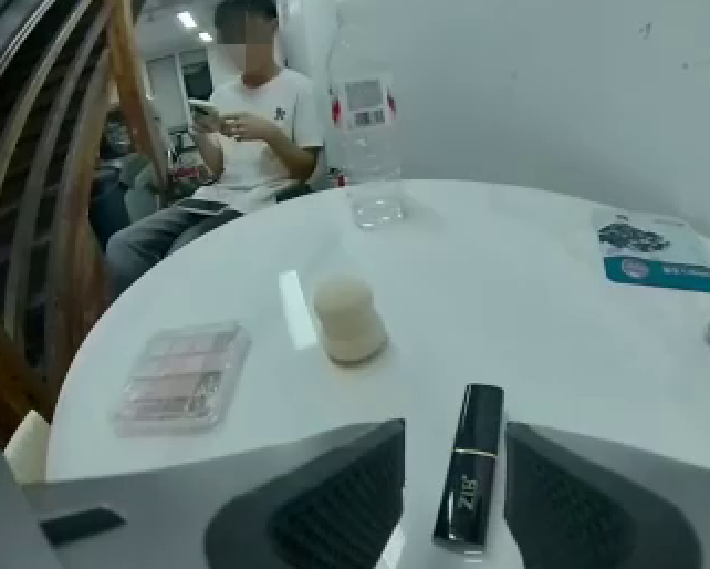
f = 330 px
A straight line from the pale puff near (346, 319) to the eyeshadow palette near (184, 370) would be 5.0 inches long.
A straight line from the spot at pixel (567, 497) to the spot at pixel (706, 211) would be 14.8 inches long.
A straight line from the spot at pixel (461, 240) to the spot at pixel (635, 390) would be 8.3 inches long.
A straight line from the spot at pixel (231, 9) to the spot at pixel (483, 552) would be 50.2 inches long.
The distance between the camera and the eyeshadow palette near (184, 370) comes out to 9.1 inches.
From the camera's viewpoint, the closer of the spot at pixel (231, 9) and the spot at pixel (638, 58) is the spot at pixel (638, 58).
